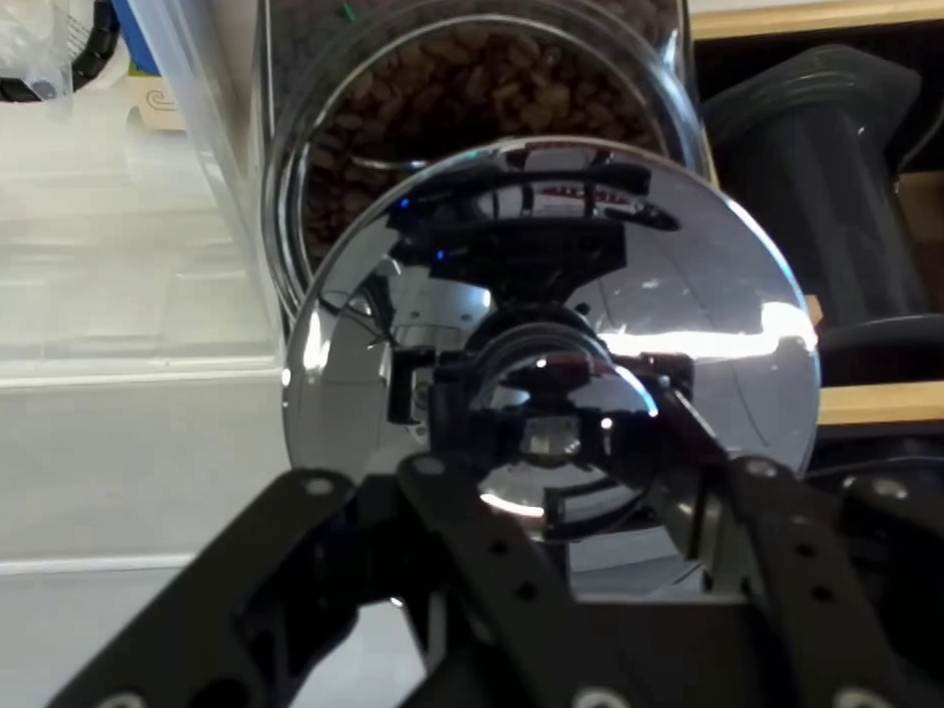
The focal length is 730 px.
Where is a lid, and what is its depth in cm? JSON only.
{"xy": [684, 287], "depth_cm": 17.0}
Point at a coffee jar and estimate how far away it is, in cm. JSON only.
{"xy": [461, 72], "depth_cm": 21.6}
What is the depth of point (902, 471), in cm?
26.2
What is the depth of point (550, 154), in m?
0.166
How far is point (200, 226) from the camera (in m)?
0.431
